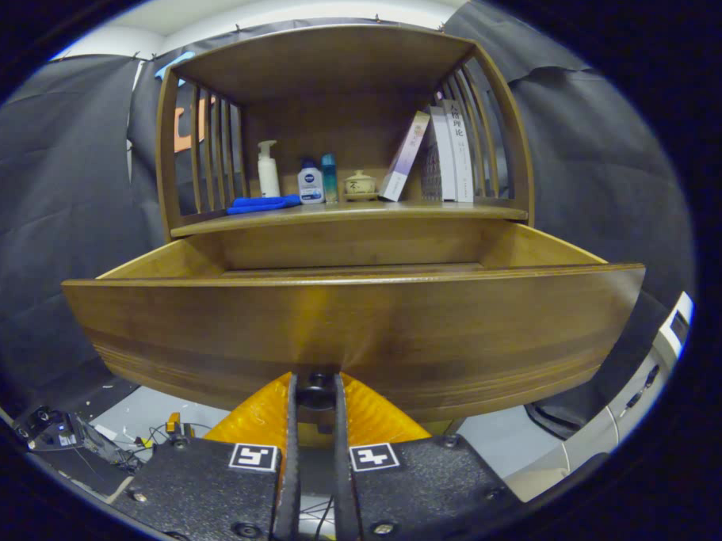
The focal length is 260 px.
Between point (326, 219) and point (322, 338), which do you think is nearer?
point (322, 338)

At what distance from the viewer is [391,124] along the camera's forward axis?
0.564 metres

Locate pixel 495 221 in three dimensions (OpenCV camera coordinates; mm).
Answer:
(217, -88, 358)

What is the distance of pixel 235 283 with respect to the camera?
0.126 metres

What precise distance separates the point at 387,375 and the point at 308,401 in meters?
0.055

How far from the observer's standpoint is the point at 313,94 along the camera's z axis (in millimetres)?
522

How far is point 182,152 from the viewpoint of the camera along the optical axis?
0.784 meters

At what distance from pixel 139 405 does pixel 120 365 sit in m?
0.930

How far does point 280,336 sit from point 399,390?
0.092 m

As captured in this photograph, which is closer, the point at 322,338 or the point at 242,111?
the point at 322,338

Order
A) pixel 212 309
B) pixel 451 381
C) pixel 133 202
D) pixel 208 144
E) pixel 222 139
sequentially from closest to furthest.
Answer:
pixel 212 309
pixel 451 381
pixel 208 144
pixel 222 139
pixel 133 202

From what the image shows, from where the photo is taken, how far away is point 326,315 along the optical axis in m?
0.133

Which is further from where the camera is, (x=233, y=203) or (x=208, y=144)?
(x=233, y=203)

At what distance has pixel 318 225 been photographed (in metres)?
0.408

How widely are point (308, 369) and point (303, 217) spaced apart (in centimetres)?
23.5

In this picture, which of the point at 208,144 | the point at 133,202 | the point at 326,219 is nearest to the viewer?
the point at 326,219

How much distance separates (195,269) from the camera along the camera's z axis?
0.350 metres

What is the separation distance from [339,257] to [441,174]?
0.927 ft

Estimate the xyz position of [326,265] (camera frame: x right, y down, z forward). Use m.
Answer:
(-0.060, -0.010, 0.440)

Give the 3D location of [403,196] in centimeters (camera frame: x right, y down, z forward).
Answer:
(11.2, -21.3, 62.1)

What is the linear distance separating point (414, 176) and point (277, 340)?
590 mm

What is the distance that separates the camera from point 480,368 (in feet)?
0.499

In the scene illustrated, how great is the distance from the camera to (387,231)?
41.3cm
